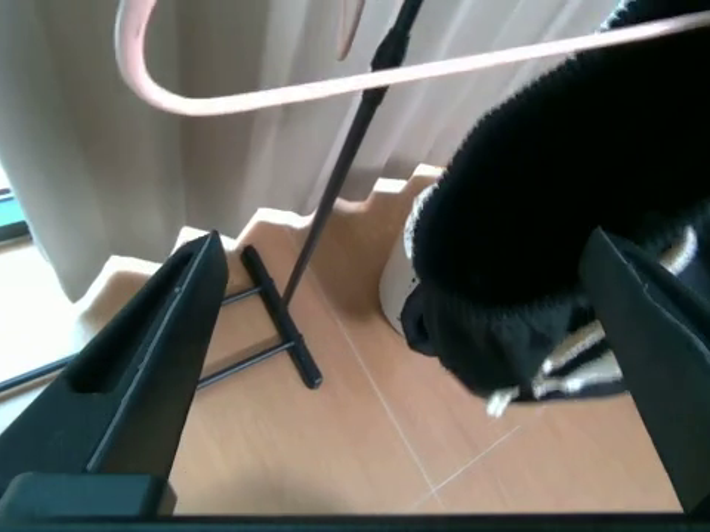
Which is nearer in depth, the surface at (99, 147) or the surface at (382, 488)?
The surface at (99, 147).
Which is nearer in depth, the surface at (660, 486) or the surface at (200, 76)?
The surface at (200, 76).
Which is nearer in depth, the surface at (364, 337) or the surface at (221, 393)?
The surface at (221, 393).
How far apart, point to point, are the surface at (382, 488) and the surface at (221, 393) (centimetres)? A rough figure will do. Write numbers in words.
Forty-four centimetres.
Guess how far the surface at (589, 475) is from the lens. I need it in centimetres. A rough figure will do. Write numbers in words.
One hundred twenty-seven centimetres.
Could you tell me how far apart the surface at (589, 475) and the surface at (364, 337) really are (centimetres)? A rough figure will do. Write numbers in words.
Seventy-one centimetres.
